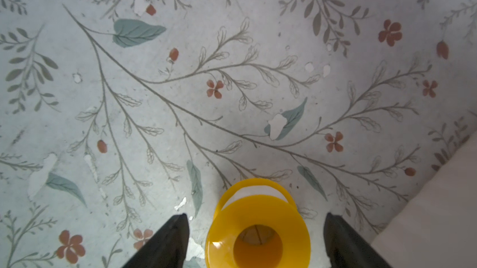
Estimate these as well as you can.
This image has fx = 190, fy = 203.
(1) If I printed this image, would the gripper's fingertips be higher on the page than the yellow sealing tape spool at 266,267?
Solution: Yes.
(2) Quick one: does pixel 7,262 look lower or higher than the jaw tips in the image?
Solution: In the image, pixel 7,262 appears lower than the jaw tips.
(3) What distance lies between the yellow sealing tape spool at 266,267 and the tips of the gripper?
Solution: I'd put it at 1.3 in.
